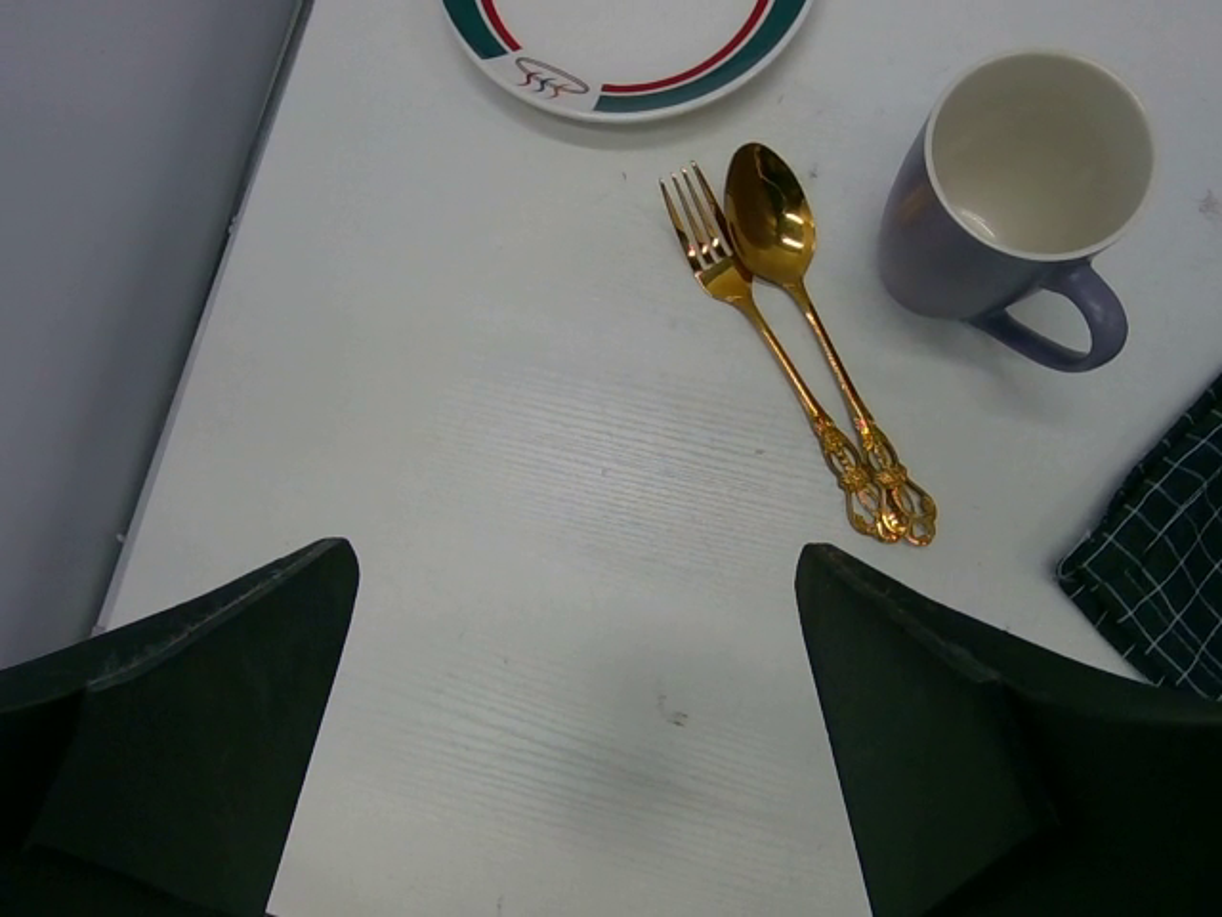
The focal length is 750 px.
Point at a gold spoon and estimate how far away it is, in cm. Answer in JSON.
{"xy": [770, 218], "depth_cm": 34.8}
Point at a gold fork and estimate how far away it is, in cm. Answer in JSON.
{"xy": [718, 272], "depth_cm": 36.6}
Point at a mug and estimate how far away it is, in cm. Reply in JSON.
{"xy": [1028, 167], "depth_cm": 30.6}
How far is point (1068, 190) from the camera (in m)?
0.295
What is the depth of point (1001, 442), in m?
0.349
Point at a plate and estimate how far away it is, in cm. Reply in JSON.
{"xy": [583, 58], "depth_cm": 39.2}
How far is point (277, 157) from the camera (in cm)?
39.7
